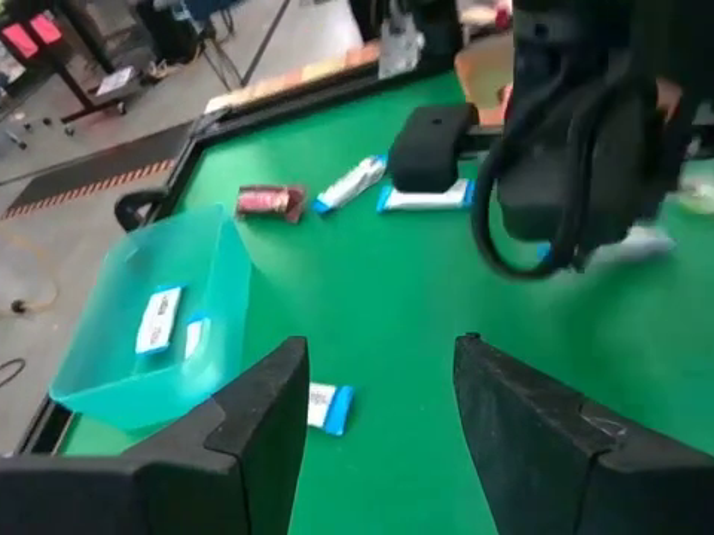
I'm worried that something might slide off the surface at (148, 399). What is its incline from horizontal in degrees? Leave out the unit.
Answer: 85
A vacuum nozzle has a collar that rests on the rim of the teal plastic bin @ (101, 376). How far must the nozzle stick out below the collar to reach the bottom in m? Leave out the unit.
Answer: 0.062
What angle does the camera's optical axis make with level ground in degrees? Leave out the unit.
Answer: 43
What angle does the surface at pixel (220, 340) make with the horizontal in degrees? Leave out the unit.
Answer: 83
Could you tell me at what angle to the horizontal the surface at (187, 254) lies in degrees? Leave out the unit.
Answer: 73
